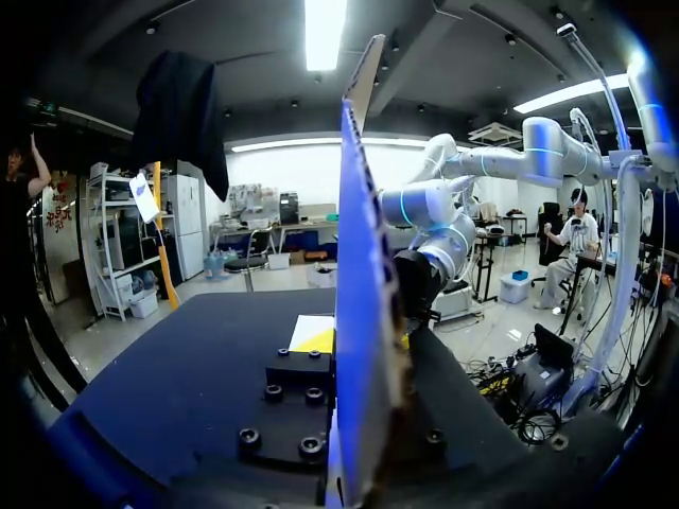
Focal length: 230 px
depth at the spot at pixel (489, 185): 466 cm.
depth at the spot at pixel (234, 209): 461 cm.
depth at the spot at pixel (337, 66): 260 cm.
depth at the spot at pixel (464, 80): 255 cm.
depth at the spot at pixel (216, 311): 54 cm.
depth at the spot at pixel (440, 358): 32 cm.
